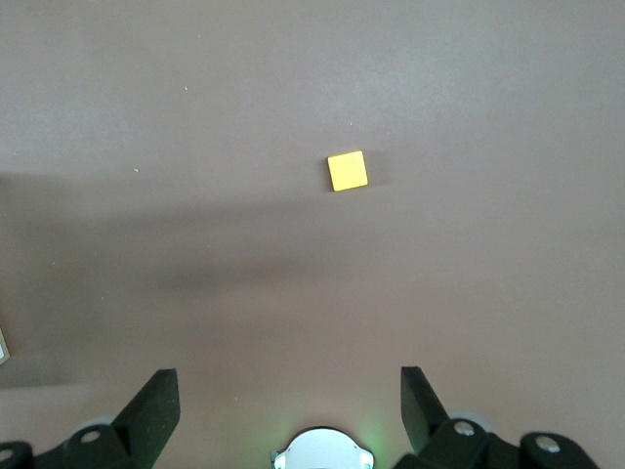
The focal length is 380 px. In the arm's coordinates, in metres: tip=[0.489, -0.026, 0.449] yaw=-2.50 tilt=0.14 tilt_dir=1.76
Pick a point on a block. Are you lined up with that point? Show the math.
Block: at (347, 171)
Going straight down, the gripper lands at: (322, 205)
Error right in the image ≈ 0.038 m
Error up in the image ≈ 0.055 m
Image right, in the arm's axes = (cos(yaw), sin(yaw)) = (cos(-2.50), sin(-2.50)) = (-0.801, -0.598)
Image up, in the arm's axes = (-sin(yaw), cos(yaw)) = (0.598, -0.801)
Move = error right · image right + error up · image up = 0.038 · (-0.801, -0.598) + 0.055 · (0.598, -0.801) = (0.002, -0.067) m
Goal = tip + move = (0.489, -0.026) + (0.002, -0.067) = (0.491, -0.093) m
Length of the move = √(0.002² + (-0.067)²) = 0.067 m
Lined up (within 0.02 m)? 0.067 ≥ 0.02, so no
